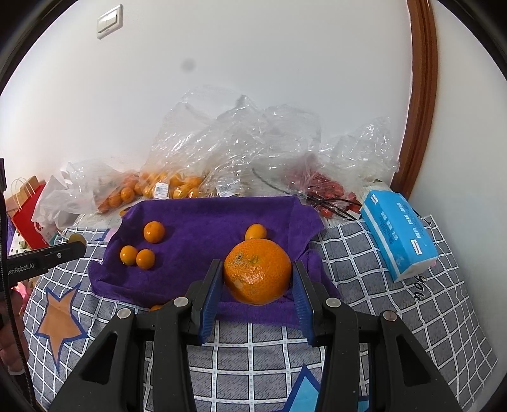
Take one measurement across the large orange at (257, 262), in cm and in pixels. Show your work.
Actual size ≈ 3.9 cm
Endpoints: (257, 238), (257, 305)
Size in the image = 305 − 238 = 67 px
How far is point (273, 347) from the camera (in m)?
0.194
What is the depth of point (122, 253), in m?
0.269
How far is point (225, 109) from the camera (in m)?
0.394
